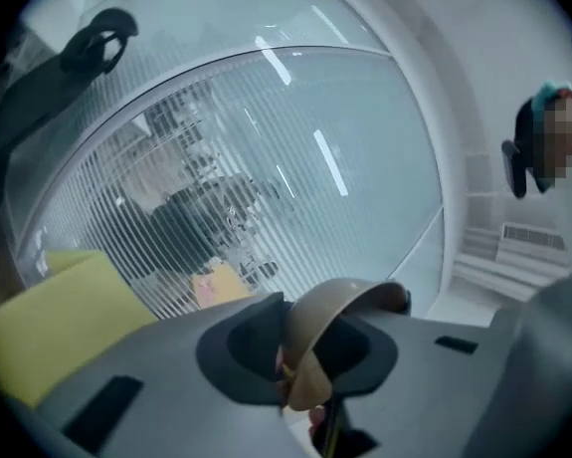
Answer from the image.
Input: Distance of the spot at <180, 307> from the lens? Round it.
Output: Approx. 38 centimeters.
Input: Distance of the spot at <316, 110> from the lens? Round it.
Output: Approx. 41 centimeters.
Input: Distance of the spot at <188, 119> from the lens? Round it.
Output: Approx. 31 centimeters.
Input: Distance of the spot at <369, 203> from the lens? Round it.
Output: Approx. 53 centimeters.
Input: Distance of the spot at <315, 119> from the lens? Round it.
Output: Approx. 41 centimeters.
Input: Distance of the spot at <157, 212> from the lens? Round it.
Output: Approx. 33 centimeters.
